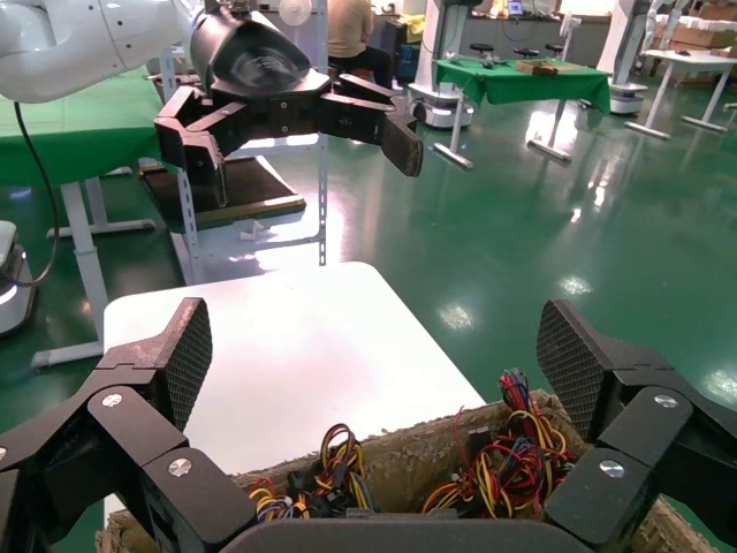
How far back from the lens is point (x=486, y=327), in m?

around 2.012 m

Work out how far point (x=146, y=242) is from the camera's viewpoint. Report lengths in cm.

around 230.5 cm

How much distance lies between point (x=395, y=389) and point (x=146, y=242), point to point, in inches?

around 73.8 in

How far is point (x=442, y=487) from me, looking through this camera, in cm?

around 42.7 cm

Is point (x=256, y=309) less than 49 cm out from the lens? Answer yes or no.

no

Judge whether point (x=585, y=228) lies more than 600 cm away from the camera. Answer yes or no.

no

